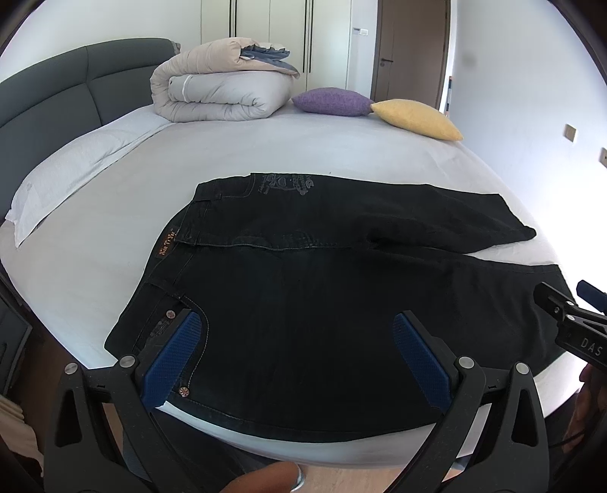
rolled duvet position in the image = [220, 87]
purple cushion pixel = [334, 101]
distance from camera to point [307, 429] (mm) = 151
